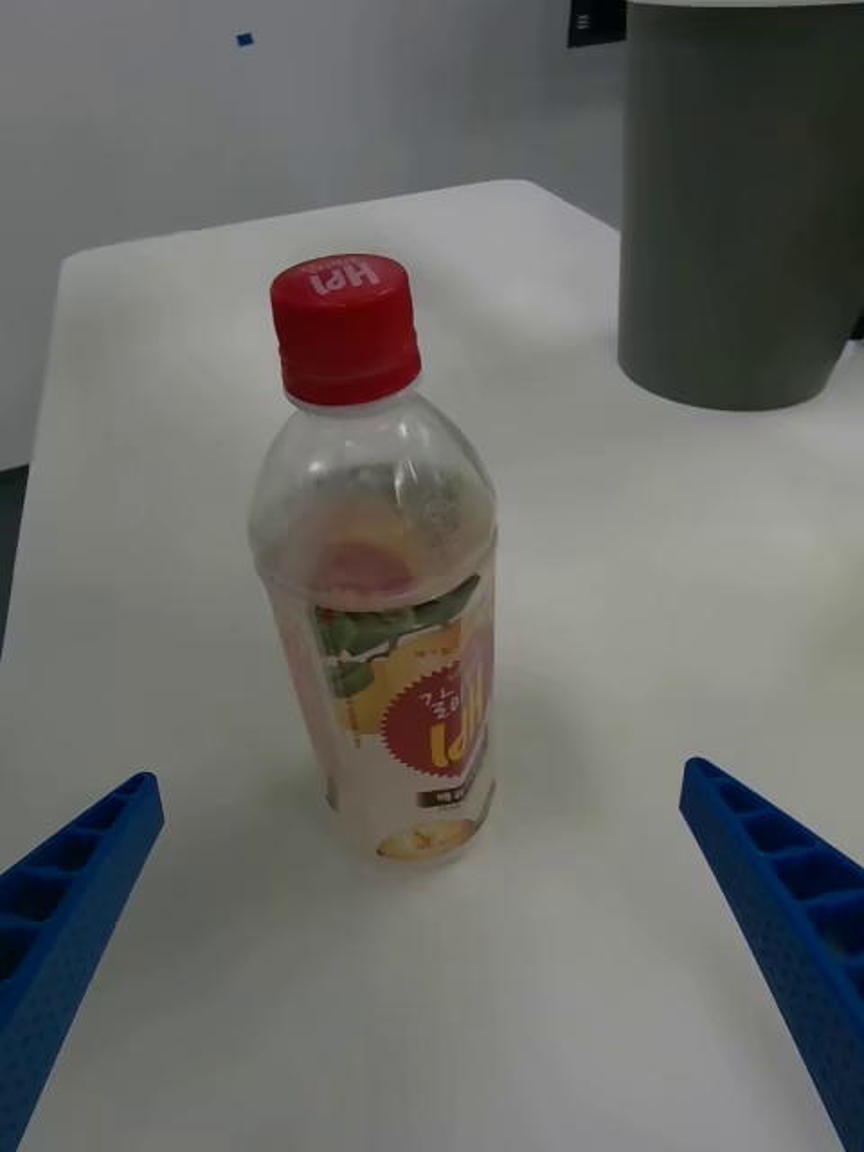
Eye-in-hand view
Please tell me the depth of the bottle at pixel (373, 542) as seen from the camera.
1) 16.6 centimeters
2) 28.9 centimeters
1
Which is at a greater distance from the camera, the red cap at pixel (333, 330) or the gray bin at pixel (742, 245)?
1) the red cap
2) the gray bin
2
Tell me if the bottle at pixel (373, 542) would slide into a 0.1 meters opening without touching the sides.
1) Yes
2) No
1
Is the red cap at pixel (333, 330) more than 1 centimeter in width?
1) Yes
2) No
1
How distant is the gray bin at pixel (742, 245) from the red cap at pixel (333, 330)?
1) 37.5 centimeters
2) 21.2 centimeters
1
